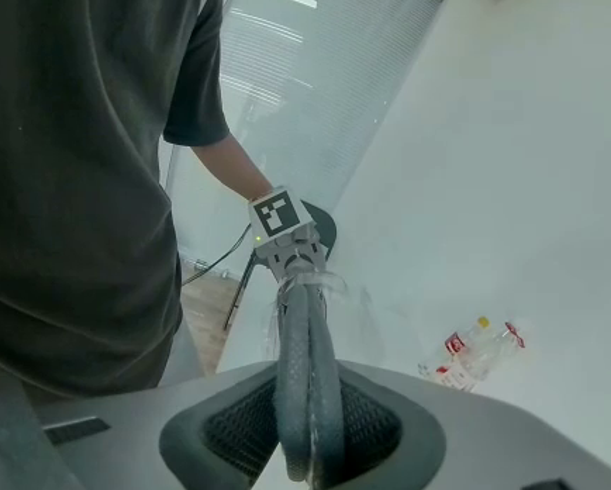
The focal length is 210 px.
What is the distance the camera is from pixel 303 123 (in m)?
1.186

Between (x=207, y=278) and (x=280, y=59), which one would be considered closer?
(x=280, y=59)

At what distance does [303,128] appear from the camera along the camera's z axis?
47.34 inches

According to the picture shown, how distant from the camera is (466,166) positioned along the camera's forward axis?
638 millimetres

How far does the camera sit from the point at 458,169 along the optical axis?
0.667 metres

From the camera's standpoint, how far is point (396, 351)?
571 millimetres

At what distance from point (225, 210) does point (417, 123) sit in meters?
1.250

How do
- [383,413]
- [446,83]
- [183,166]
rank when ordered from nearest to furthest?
1. [383,413]
2. [446,83]
3. [183,166]

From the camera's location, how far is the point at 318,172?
1.316 meters

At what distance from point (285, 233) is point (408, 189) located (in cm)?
78.7

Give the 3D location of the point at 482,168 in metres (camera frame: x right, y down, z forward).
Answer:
(0.599, -0.270, 0.585)

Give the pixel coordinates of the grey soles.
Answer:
(309, 362)

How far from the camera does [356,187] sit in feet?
4.257

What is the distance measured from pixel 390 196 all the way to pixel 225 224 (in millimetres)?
1083

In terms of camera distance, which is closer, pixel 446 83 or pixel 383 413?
pixel 383 413

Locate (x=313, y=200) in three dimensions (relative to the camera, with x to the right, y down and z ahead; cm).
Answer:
(5.1, -29.5, 139.9)

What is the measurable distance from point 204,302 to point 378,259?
3.802 feet

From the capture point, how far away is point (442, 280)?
0.630 m
